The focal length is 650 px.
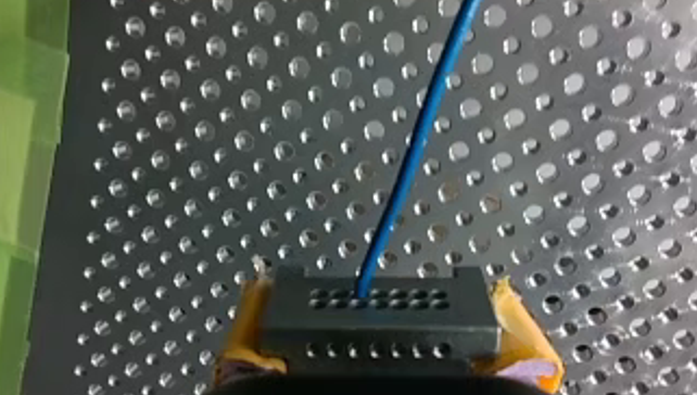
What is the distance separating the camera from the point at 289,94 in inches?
11.96

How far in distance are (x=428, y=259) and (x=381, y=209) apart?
33mm

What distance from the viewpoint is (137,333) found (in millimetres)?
354

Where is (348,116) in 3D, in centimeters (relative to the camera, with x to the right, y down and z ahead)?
(0.0, -3.7, 30.1)

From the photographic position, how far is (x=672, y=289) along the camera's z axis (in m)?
0.29

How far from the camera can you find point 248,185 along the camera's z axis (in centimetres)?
31.9

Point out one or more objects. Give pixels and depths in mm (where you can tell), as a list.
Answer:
- connector [374, 309]: 118 mm
- cable [428, 116]
- table [669, 150]: 277 mm

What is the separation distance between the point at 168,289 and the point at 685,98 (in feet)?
0.85

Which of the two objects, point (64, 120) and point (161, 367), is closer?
point (64, 120)

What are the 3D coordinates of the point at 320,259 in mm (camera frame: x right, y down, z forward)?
(-14, 31, 322)

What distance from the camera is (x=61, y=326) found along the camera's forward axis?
0.36 m

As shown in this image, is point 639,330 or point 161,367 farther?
point 161,367

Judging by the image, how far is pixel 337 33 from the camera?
0.960 feet

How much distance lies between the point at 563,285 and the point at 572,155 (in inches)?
2.39

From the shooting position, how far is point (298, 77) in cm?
30.1

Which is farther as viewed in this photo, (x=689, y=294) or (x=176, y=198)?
(x=176, y=198)

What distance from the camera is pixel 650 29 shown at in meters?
0.27

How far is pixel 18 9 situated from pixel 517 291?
27.3 centimetres
